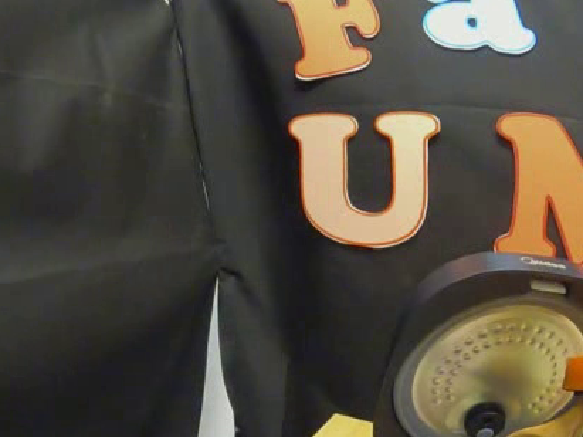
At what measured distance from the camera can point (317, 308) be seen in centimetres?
112.0

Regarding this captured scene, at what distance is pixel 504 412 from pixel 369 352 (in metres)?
0.63

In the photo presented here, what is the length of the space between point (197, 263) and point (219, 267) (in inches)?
4.16

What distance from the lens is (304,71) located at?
1.08m

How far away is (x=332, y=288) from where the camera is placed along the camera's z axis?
1064 millimetres

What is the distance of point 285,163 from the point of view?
1.16 metres

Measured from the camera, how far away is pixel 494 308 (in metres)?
0.35

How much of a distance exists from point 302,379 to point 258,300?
283 millimetres

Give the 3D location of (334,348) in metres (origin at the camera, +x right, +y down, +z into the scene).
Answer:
(0.116, 0.353, 1.080)

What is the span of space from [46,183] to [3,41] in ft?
1.03

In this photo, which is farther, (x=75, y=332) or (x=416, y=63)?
(x=416, y=63)

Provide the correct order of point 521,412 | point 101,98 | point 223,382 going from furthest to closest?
point 223,382 > point 101,98 > point 521,412

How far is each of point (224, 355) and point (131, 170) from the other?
0.66 metres

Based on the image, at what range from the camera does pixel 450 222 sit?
2.962ft

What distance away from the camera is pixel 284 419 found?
4.017 feet

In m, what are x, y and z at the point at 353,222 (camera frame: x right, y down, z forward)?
(0.142, 0.005, 1.023)

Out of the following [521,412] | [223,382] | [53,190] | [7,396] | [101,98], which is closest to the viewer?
[521,412]

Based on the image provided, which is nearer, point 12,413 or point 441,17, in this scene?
point 12,413

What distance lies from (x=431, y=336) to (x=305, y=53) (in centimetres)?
91.7

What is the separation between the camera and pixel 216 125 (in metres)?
1.21

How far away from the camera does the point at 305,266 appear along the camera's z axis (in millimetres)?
1145

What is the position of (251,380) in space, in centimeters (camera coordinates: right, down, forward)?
(-9.9, 52.5, 122.4)

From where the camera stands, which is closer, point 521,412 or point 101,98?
point 521,412
